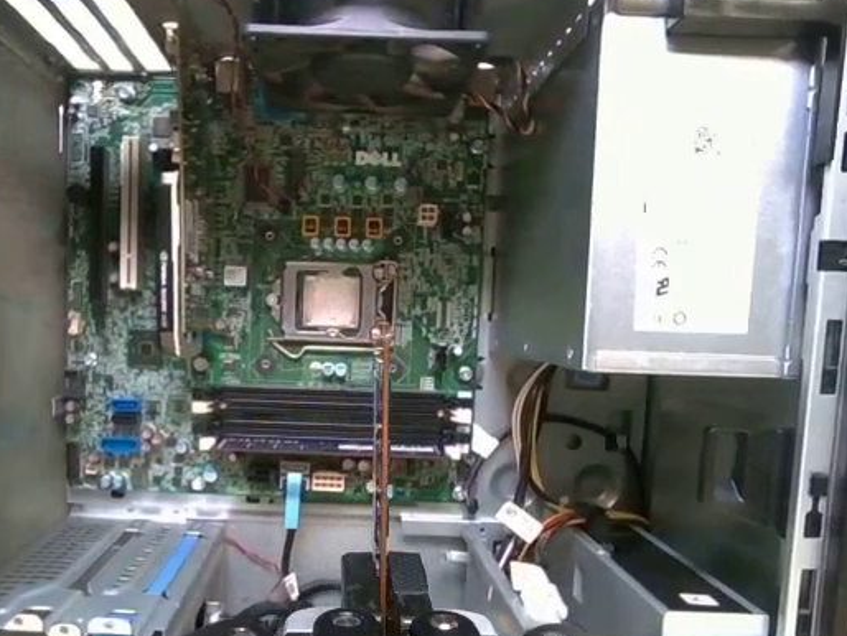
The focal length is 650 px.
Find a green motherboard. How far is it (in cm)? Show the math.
Pixel: (248, 238)
Edges: (68, 275), (480, 292)
Apparent size = √((480 − 68)² + (292 − 275)²) = 412 px
Actual size ≈ 24.3 cm
Distance = focal length × actual size / apparent size = 650 × 24.3 / 412 = 38.3 cm
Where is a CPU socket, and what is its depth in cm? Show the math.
Pixel: (332, 303)
Edges: (280, 303), (394, 303)
Apparent size = 394 − 280 = 114 px
Actual size ≈ 6.6 cm
Distance = focal length × actual size / apparent size = 650 × 6.6 / 114 = 37.6 cm
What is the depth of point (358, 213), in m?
0.379
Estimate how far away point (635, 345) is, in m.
0.242
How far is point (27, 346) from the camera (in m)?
0.345
